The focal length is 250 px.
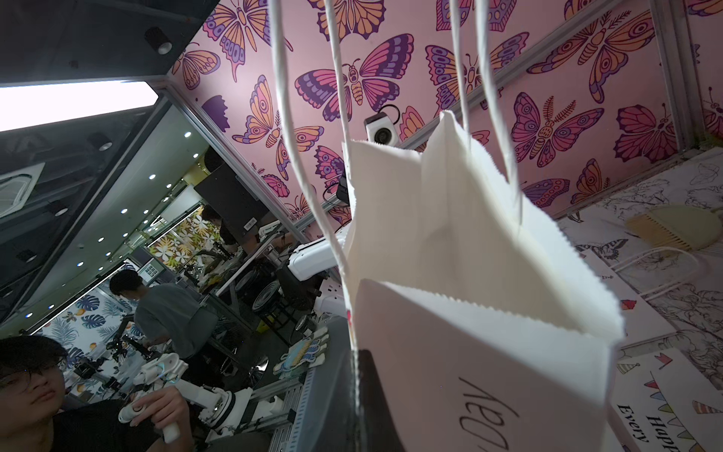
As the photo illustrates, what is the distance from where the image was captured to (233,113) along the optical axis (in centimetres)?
73.8

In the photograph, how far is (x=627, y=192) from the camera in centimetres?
61.5

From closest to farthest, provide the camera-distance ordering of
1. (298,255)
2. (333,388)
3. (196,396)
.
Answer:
(298,255) → (333,388) → (196,396)

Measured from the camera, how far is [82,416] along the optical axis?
0.738 metres

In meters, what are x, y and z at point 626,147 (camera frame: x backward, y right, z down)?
(-0.657, 0.705, -0.180)

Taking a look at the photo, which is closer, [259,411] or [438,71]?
[438,71]

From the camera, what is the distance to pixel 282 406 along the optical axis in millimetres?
850

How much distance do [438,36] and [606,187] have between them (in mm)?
609

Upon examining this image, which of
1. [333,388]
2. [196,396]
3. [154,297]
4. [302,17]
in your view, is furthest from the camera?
[154,297]

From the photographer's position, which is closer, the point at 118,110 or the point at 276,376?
the point at 118,110

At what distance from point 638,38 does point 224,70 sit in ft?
3.238

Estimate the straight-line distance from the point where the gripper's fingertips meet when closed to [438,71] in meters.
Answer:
0.699

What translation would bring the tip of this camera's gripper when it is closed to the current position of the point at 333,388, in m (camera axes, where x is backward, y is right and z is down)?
(-0.676, -0.067, 0.420)

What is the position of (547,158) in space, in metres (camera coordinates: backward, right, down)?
(-0.692, 0.526, -0.161)

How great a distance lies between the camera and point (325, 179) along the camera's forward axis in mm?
798

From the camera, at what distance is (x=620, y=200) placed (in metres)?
0.615

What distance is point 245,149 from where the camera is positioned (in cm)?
78.4

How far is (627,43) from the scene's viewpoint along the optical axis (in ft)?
1.844

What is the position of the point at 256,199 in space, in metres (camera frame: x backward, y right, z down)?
(-0.964, -0.374, -0.081)

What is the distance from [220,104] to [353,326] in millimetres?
820

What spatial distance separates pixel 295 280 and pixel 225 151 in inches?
18.65

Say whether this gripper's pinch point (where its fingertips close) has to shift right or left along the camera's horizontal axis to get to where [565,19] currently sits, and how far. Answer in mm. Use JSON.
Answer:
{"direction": "right", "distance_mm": 462}

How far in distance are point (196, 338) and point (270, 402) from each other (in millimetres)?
1855

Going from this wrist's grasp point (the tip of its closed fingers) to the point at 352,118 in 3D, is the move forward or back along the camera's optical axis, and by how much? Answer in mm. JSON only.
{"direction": "forward", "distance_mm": 611}

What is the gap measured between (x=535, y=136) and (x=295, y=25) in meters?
0.670

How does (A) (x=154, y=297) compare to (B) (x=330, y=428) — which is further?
(A) (x=154, y=297)

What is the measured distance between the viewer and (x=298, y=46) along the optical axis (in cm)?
64.4
